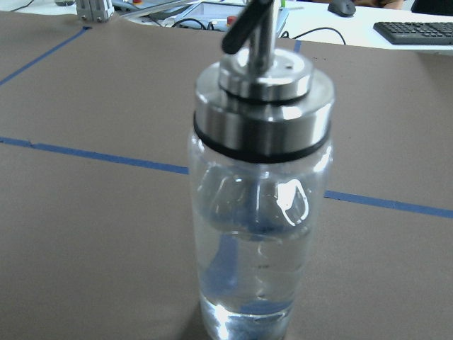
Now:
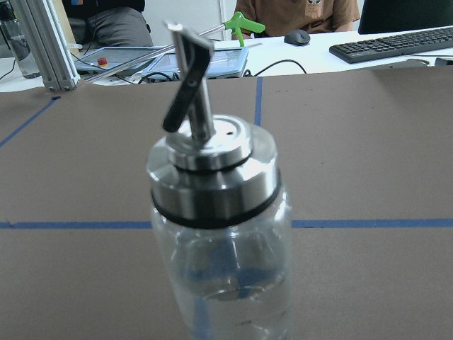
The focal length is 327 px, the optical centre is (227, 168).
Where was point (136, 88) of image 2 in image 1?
[169, 31]
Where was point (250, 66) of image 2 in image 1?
[288, 29]
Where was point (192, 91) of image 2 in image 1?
[261, 10]
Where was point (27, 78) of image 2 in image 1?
[58, 5]
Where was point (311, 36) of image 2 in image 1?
[356, 8]
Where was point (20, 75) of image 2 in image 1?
[52, 1]
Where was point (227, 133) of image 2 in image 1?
[286, 67]
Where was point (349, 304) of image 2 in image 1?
[354, 276]
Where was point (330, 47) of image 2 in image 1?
[375, 24]
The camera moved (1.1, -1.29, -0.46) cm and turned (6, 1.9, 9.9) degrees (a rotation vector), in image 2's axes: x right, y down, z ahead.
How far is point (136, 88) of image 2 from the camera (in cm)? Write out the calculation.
In image 1: (169, 31)
Lens distortion: small
Corrected for the turn = (169, 31) rotated by (-6, -1.9, -9.9) degrees = (141, 81)
Disparity in y = 81 − 88 = -7 px, too small to triangulate
Depth by eye ≈ 65.2 cm
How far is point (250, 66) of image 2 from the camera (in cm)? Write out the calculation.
In image 1: (288, 29)
Lens distortion: small
Corrected for the turn = (288, 29) rotated by (-6, -1.9, -9.9) degrees = (254, 61)
Disparity in y = 61 − 66 = -5 px, too small to triangulate
Depth by eye ≈ 99.1 cm
